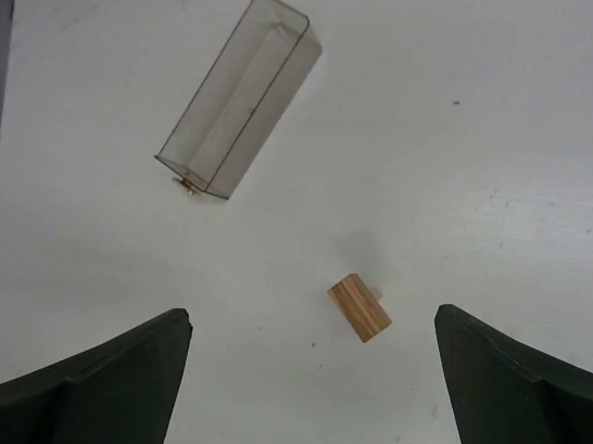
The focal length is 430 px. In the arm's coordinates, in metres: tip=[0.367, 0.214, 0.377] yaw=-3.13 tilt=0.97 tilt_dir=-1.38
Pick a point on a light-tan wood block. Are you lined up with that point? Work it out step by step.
Light-tan wood block: pixel (357, 302)
Going straight down, the gripper lands at: (402, 298)
Offset right in the image ≈ -0.031 m
Offset up in the image ≈ -0.002 m
Image right, in the arm's axes = (cos(yaw), sin(yaw)) = (cos(-3.13), sin(-3.13)) = (-1.000, -0.012)
Image up, in the arm's axes = (-sin(yaw), cos(yaw)) = (0.012, -1.000)
Move = offset right × image right + offset up × image up = -0.031 × (-1.000, -0.012) + (-0.002) × (0.012, -1.000) = (0.031, 0.002) m
New position = tip + move = (0.367, 0.214) + (0.031, 0.002) = (0.398, 0.216) m
Length of the move = √(0.031² + 0.002²) = 0.031 m
Lined up (within 0.02 m)? 0.031 ≥ 0.02, so no
